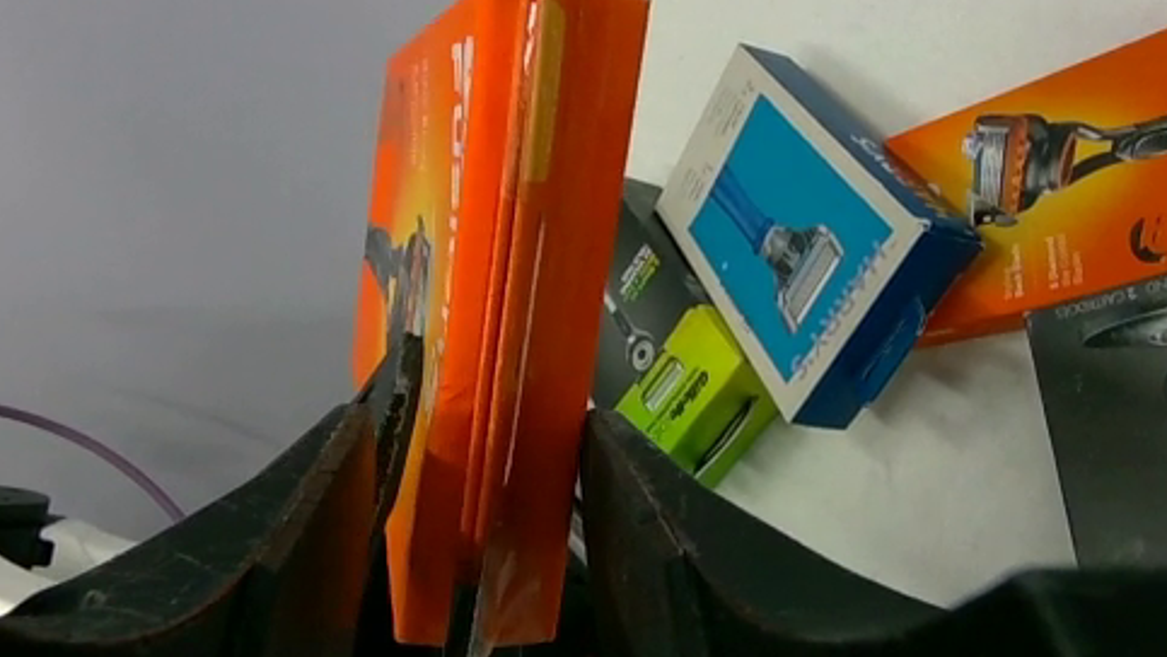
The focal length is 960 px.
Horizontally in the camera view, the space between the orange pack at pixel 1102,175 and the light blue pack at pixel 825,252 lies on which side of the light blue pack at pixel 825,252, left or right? Right.
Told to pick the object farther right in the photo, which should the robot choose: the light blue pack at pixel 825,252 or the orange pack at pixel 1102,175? The orange pack.
